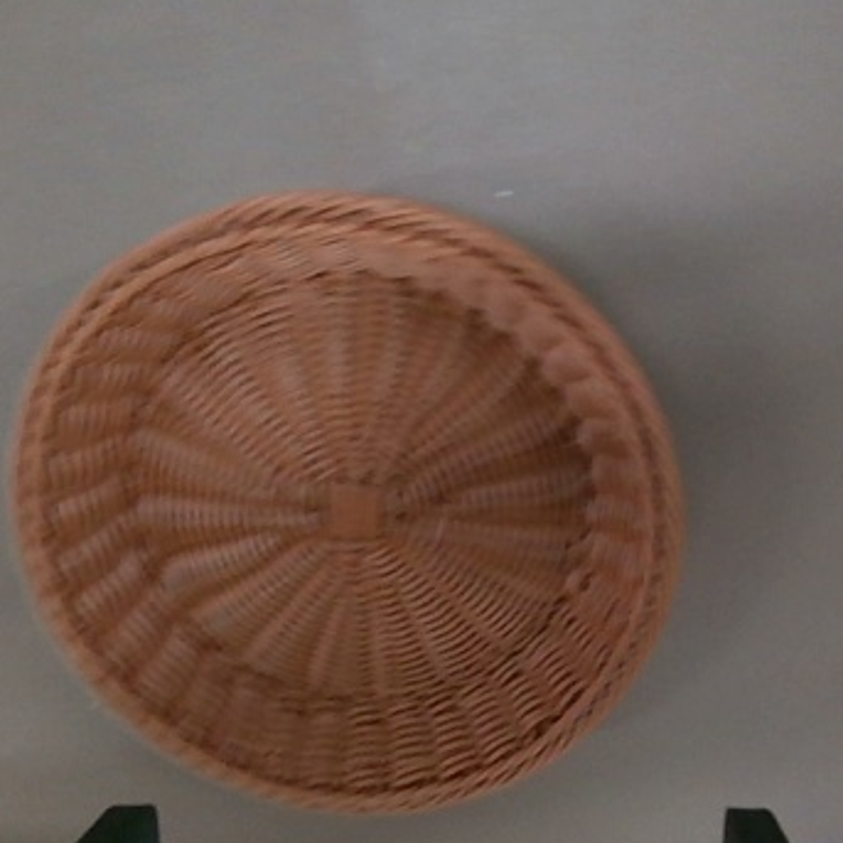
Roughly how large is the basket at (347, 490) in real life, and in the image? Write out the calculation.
Physical span ≈ 28.6 cm
Edge pixels: (15, 502), (679, 502)
Span in the image = 679 - 15 = 664 px
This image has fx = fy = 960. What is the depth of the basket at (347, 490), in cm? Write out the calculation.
Depth = focal length × physical span / span in the image = 960 × 28.6 / 664 = 41.3 cm
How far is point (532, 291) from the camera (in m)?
0.375
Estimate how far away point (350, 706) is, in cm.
49.6
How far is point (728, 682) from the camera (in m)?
0.509
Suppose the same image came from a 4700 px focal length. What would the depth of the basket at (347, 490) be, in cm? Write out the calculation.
Depth = focal length × physical span / span in the image = 4700 × 28.6 / 664 = 202.4 cm
